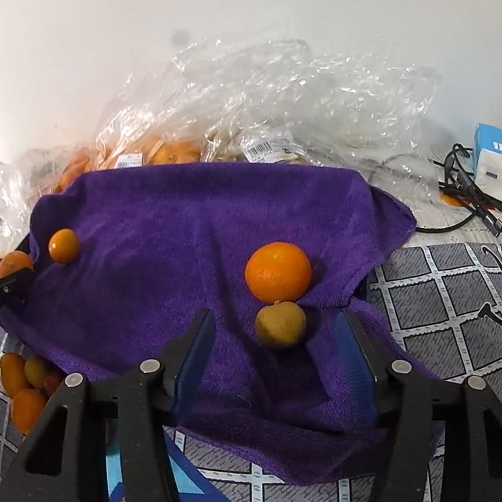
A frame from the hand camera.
**Question:** What's the grasp width for the yellow-green fruit seen at (x=281, y=323)? No need to be exact.
**Answer:** 1 in

**Question:** I'm trying to tell which is farther from the camera, the blue-white box or the orange seen at (x=278, y=270).
**Answer:** The blue-white box

**Question:** Which has more distance from the camera: the purple towel or the yellow-green fruit seen at (x=281, y=323)?
**Answer:** The purple towel

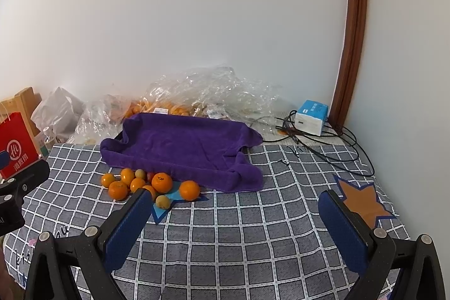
**Question:** I'm trying to tell which is farther from the camera, the purple towel seen at (x=200, y=150) or the bigger orange seen at (x=162, y=182).
**Answer:** The purple towel

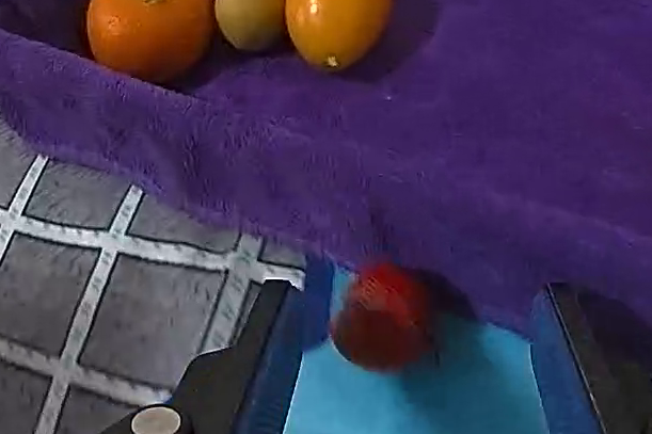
**Question:** I'm trying to tell which is farther from the camera, the grey checked cover or the red fruit.
**Answer:** The grey checked cover

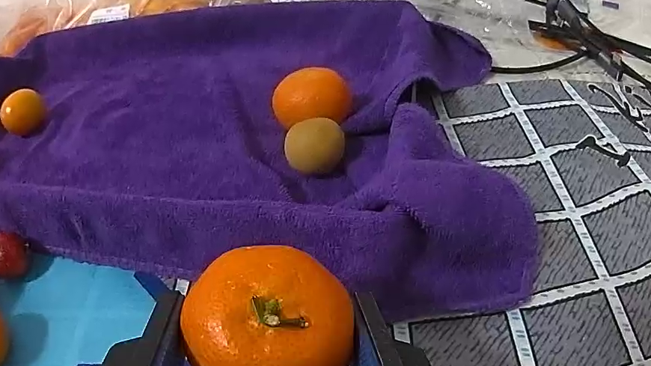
**Question:** I'm trying to tell which is farther from the camera, the dull green-yellow round fruit seen at (x=313, y=144) or the orange seen at (x=267, y=316).
**Answer:** The dull green-yellow round fruit

